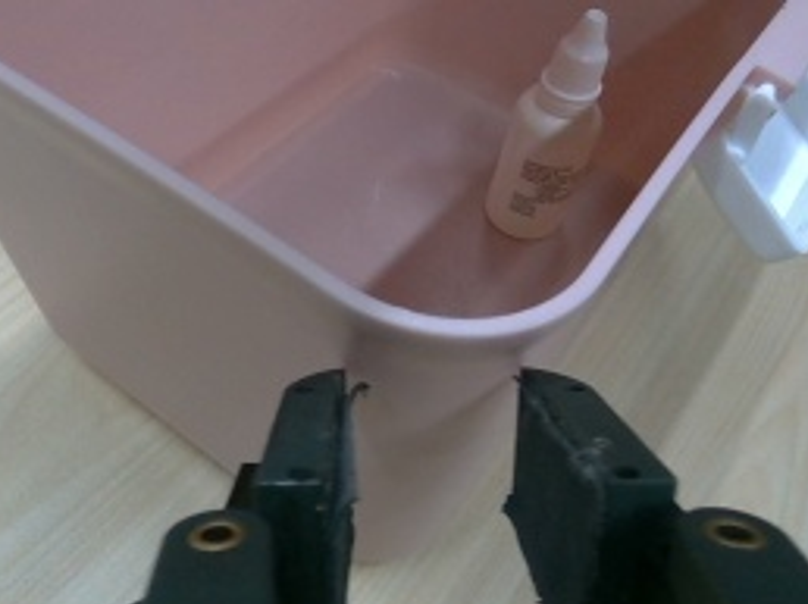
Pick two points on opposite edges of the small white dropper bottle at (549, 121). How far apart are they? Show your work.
Real size ≈ 2.9 cm
Edge pixels: (517, 110), (597, 137)
Size in pixels = √((597 - 517)² + (137 - 110)²) = 84 px
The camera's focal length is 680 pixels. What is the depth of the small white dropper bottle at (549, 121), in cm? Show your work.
Depth = focal length × real size / size in pixels = 680 × 2.9 / 84 = 23.5 cm
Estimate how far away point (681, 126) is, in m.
0.257
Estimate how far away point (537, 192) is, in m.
0.244
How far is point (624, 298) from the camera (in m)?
0.254
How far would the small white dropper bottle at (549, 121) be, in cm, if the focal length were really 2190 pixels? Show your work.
Depth = focal length × real size / size in pixels = 2190 × 2.9 / 84 = 75.6 cm
